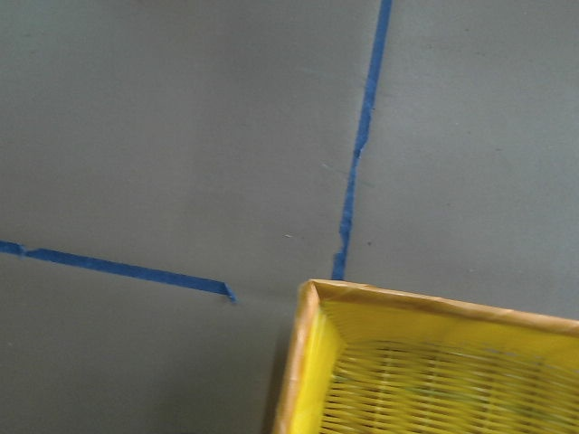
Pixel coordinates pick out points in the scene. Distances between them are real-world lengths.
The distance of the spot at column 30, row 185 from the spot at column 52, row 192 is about 0.02 m.
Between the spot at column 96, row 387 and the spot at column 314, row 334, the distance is 0.19 m.
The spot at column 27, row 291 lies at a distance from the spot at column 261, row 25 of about 0.32 m.
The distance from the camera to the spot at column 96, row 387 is 0.34 m.
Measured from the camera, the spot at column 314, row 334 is 0.28 m away.
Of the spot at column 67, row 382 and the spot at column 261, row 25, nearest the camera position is the spot at column 67, row 382.
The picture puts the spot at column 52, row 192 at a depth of 0.37 m.
